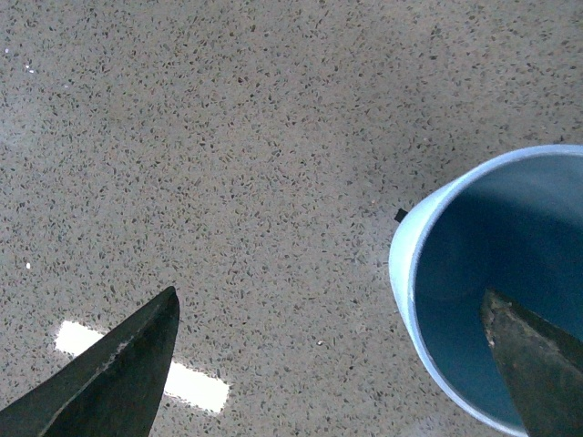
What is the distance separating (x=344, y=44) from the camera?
20.9cm

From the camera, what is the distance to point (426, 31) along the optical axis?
0.670 feet

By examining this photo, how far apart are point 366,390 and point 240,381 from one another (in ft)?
0.24

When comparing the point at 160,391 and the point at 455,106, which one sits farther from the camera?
the point at 455,106

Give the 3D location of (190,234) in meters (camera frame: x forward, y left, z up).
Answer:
(0.217, 0.060, -0.006)

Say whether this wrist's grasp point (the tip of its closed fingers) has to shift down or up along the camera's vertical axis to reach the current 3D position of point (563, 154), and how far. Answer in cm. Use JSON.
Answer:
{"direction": "up", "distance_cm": 4.0}

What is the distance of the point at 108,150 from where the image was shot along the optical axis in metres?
0.22

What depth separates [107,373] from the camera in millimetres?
67

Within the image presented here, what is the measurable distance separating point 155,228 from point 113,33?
0.13 m

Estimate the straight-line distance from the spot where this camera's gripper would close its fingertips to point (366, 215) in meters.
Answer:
0.11

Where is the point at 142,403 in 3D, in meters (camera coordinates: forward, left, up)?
(0.080, 0.033, -0.040)

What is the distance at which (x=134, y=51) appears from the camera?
224mm

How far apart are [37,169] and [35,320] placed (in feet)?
0.31

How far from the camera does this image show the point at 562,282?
0.468 ft

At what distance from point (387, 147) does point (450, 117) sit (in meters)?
0.04

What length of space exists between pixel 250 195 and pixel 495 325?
0.15 meters

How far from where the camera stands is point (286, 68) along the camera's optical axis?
213 mm

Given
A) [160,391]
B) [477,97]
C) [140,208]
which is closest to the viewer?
[160,391]

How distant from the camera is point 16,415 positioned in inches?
2.29

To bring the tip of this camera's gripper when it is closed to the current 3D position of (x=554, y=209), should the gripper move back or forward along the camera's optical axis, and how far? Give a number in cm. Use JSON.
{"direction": "forward", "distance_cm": 3.3}

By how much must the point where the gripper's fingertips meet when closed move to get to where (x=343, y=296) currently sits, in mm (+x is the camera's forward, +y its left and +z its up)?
(104, -21, -20)

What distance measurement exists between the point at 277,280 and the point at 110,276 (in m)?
0.10

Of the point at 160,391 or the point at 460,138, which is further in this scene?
the point at 460,138

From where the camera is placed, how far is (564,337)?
78mm

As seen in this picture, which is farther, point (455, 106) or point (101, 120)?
point (101, 120)

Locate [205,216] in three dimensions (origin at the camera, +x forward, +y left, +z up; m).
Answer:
(0.216, 0.051, 0.005)

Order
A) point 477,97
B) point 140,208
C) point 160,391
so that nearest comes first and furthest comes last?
point 160,391 → point 477,97 → point 140,208
